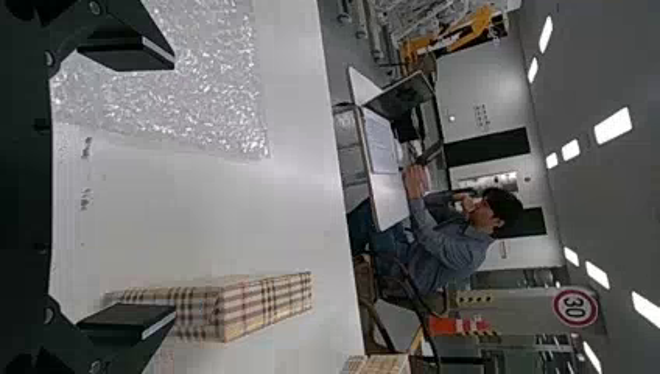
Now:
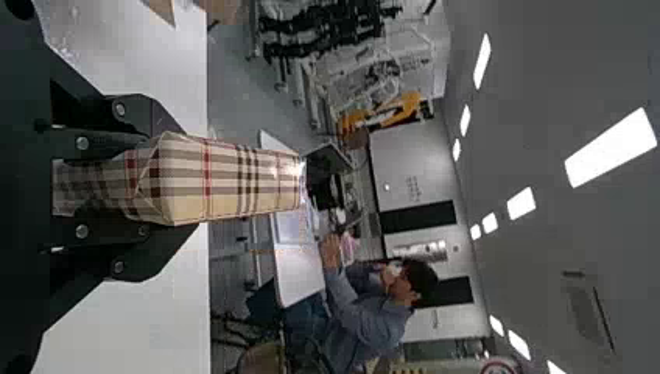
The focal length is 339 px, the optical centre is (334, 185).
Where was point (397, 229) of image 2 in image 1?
[463, 162]
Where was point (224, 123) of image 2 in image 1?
hidden
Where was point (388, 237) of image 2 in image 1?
[453, 169]
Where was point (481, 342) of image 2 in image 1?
[552, 272]
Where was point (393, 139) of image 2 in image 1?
[462, 64]
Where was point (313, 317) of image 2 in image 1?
[396, 242]
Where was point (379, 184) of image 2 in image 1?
[443, 116]
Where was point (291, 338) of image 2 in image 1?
[377, 261]
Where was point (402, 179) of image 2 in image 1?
[469, 108]
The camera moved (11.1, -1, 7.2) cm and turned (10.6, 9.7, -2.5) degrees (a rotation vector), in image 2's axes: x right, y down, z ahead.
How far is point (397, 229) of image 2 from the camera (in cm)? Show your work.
Match in image 1: (463, 162)
Lens distortion: small
Corrected for the turn = (463, 162) rotated by (-10.6, -9.7, 2.5) degrees = (401, 229)
Disparity in x = 401 - 397 = 4 px, too small to triangulate
Depth by eye ≈ 744.0 cm
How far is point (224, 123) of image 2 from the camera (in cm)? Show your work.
Match in image 1: hidden, so can't triangulate
Depth by eye ≈ 237.8 cm
